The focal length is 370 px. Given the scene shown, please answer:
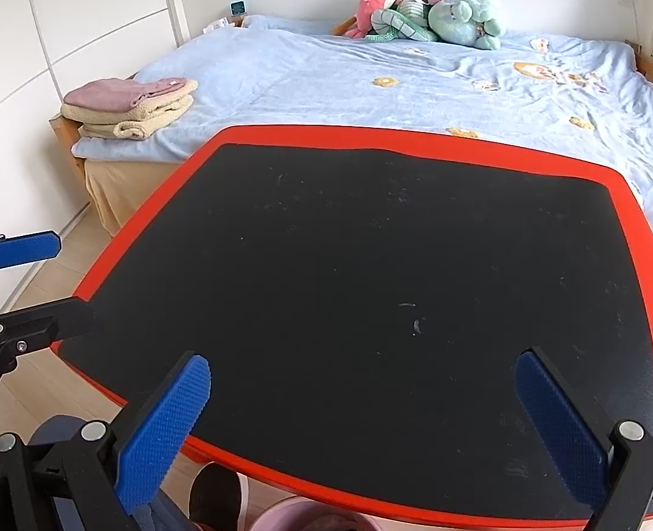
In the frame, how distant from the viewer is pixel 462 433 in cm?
25.2

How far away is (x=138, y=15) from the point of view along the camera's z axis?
1.371 m

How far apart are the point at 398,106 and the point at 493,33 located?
2.268ft

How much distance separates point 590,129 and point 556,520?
0.828 metres

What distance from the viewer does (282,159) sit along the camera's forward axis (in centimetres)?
55.1

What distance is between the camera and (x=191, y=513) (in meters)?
0.587

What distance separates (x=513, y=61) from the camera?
0.997 m

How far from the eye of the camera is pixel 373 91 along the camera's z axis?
2.800ft

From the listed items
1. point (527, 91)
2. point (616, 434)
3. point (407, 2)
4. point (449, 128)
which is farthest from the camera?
point (407, 2)

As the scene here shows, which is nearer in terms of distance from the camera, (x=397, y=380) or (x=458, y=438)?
(x=458, y=438)

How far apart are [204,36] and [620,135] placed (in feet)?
4.981

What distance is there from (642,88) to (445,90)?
79.0cm

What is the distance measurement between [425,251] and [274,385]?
0.210 metres

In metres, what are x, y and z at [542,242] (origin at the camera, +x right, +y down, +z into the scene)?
(0.247, -0.025, 0.369)

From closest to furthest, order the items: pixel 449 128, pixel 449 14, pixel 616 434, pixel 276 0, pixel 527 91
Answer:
pixel 616 434, pixel 449 128, pixel 527 91, pixel 449 14, pixel 276 0

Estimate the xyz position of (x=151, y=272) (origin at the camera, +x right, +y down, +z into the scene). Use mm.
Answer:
(-218, 10, 423)

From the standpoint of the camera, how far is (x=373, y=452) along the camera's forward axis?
0.835 ft

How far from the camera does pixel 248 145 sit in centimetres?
59.9

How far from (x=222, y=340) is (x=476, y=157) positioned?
42.7 cm

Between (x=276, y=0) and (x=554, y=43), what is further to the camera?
(x=276, y=0)

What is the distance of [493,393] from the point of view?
0.269 meters

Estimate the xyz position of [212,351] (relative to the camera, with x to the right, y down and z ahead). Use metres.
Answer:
(-0.111, 0.083, 0.337)

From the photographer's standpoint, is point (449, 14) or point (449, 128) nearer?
point (449, 128)
